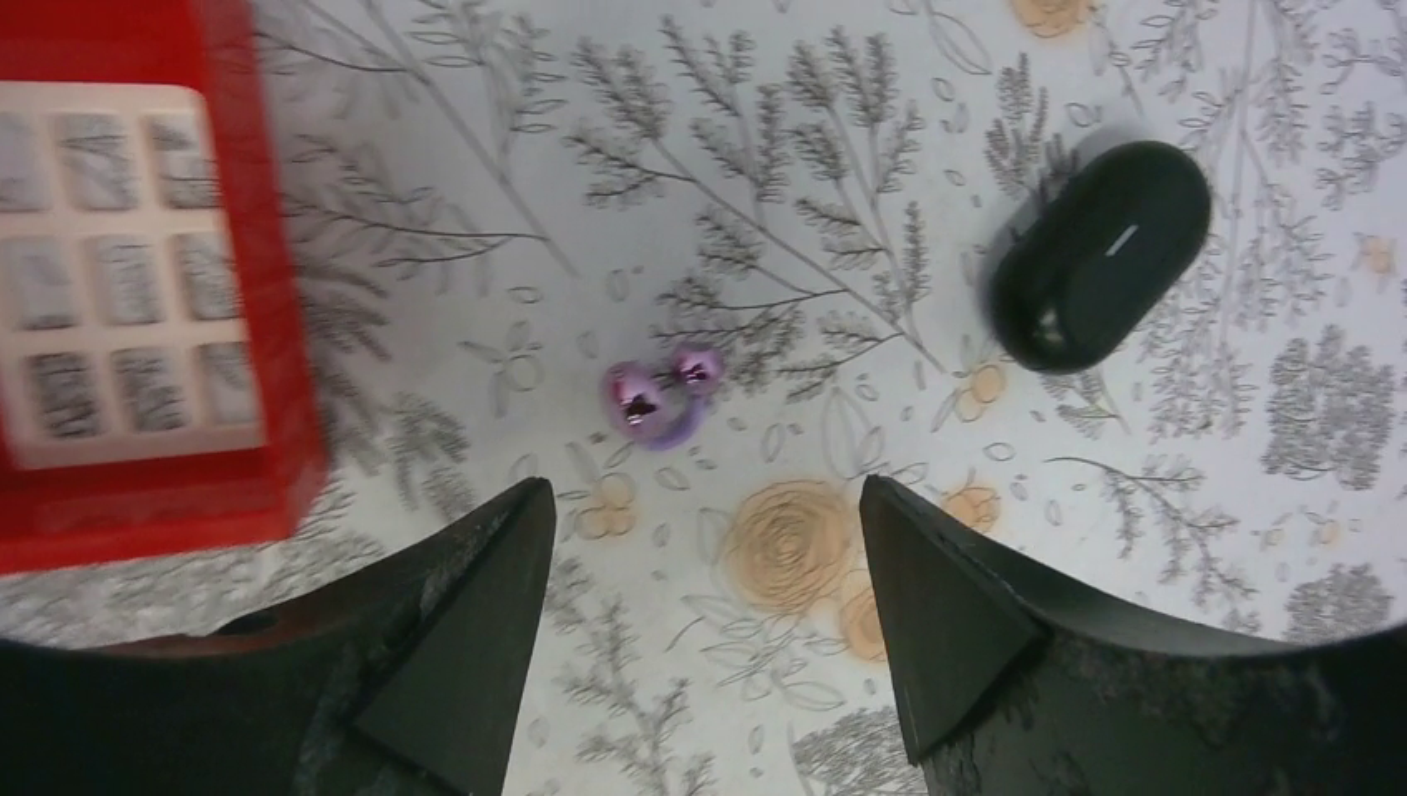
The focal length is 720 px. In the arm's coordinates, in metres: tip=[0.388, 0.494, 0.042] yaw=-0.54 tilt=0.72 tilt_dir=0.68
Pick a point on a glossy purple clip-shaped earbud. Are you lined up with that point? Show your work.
Glossy purple clip-shaped earbud: at (632, 393)
Spot straight below the gripper: (671, 454)
Offset right in the image: about -0.011 m
Offset up in the image: about 0.018 m
Image right, in the arm's axes = (cos(yaw), sin(yaw)) = (cos(-0.54), sin(-0.54)) = (0.858, -0.514)
Image up, in the arm's axes = (-sin(yaw), cos(yaw)) = (0.514, 0.858)
Move = offset right * image right + offset up * image up = -0.011 * (0.858, -0.514) + 0.018 * (0.514, 0.858) = (0.000, 0.021) m
Target = tip + move = (0.388, 0.494) + (0.000, 0.021) = (0.388, 0.515) m
Distance to move = sqrt(0.000^2 + 0.021^2) = 0.021 m
Lined up (within 0.02 m)? 0.021 >= 0.02, so no
